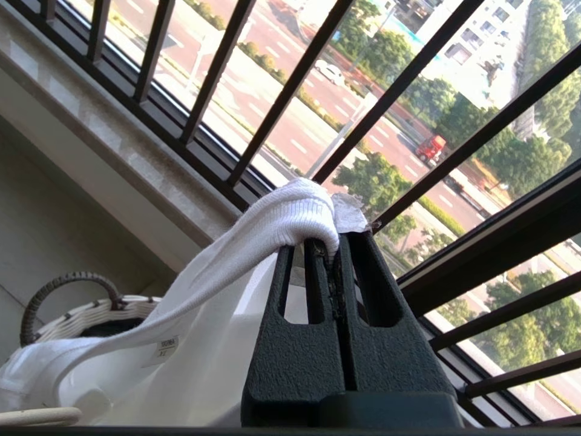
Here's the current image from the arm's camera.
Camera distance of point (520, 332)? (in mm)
720 mm
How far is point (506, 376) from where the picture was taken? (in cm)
74.6 cm
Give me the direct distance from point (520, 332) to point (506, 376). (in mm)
95 mm
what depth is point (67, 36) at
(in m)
0.796 m
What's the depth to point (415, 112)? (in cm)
58.9 cm
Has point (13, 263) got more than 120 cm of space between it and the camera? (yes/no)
no
